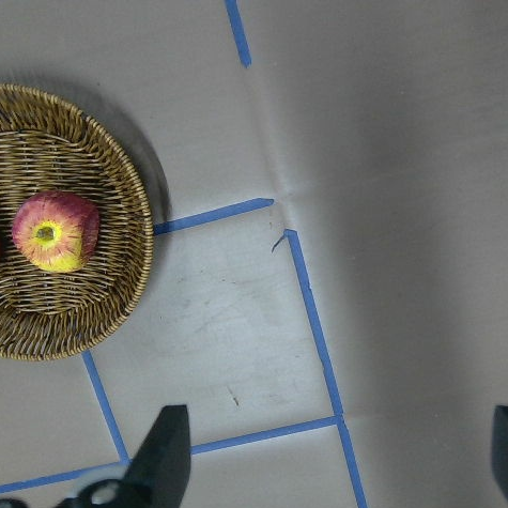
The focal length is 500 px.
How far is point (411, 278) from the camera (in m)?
0.483
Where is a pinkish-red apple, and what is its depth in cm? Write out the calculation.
Pixel: (55, 230)
Endpoints: (48, 271), (61, 192)
Size in the image = sqrt((61 - 48)**2 + (271 - 192)**2) = 80 px
Actual size ~ 6.9 cm
Distance = focal length * actual size / size in the image = 500 * 6.9 / 80 = 43.1 cm
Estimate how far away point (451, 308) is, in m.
0.490
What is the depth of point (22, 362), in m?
0.515
